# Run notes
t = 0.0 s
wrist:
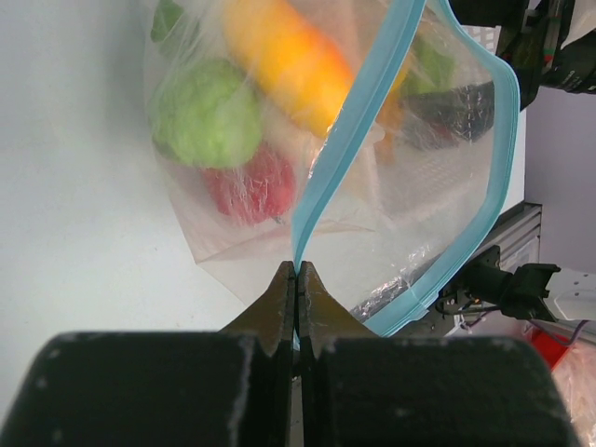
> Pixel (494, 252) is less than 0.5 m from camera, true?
Nope.
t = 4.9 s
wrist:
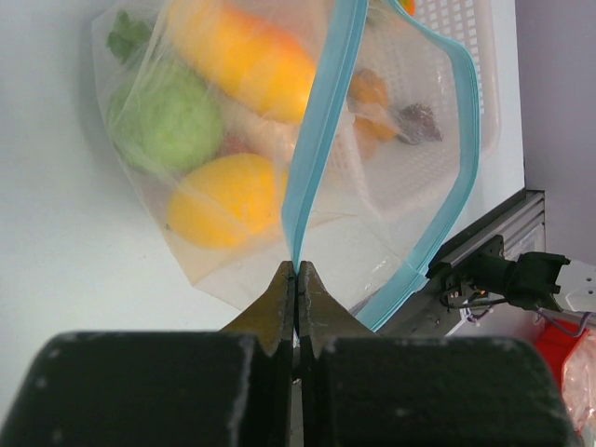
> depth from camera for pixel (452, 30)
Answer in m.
0.465 m.
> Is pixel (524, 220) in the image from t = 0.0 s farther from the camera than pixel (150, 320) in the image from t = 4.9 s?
Yep.
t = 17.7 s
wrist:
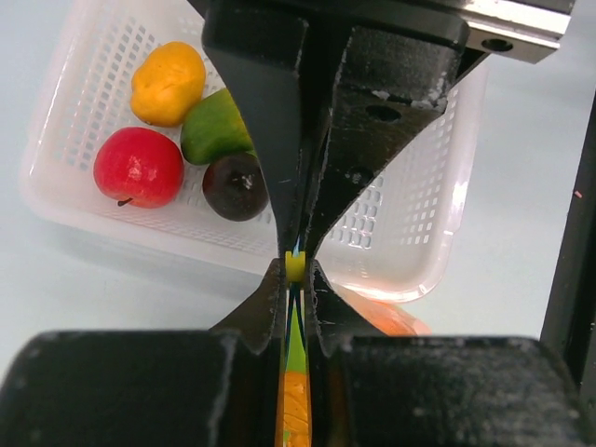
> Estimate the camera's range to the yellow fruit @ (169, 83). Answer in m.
0.335 m.
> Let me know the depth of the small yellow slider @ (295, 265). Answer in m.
0.137 m.
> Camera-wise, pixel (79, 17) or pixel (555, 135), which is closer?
Pixel (79, 17).
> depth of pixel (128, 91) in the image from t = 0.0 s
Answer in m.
0.280 m.
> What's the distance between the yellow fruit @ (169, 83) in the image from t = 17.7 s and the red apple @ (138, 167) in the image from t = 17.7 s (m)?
0.086 m.
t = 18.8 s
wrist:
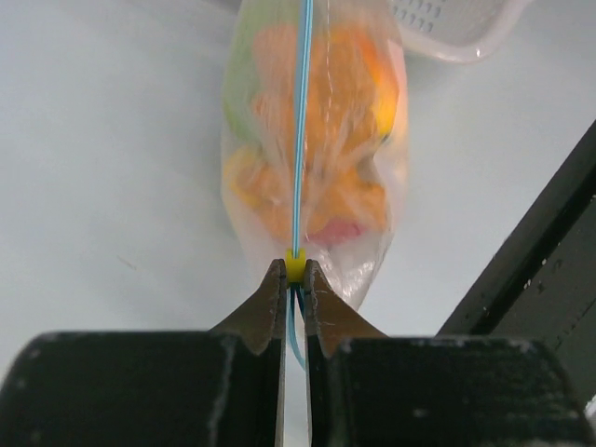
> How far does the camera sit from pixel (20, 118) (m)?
0.393 m.
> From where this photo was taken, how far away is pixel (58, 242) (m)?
0.394 m.
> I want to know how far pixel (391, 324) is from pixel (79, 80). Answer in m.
0.417 m.
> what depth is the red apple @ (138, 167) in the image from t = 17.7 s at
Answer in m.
0.313 m.
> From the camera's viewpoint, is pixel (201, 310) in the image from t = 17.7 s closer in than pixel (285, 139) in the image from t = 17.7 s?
Nope.
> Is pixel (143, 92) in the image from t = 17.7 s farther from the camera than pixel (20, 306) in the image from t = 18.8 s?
Nope.
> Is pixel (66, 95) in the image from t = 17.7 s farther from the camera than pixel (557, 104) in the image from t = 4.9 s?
Nope.
